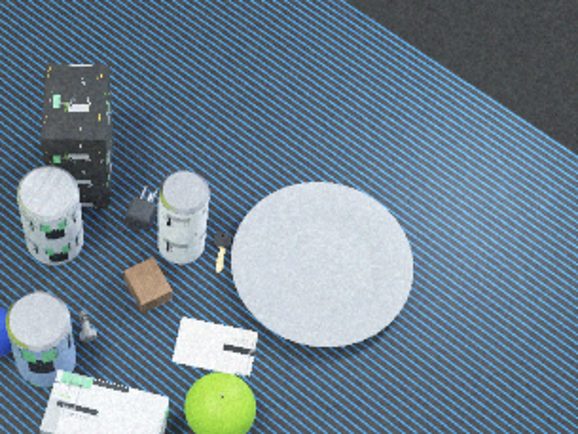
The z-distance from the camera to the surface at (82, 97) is 4.3 feet.
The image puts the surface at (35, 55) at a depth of 5.0 feet.
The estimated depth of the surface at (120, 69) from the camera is 5.0 feet.
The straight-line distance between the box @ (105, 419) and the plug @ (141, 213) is 0.9 feet.
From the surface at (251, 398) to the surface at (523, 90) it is 4.8 feet.
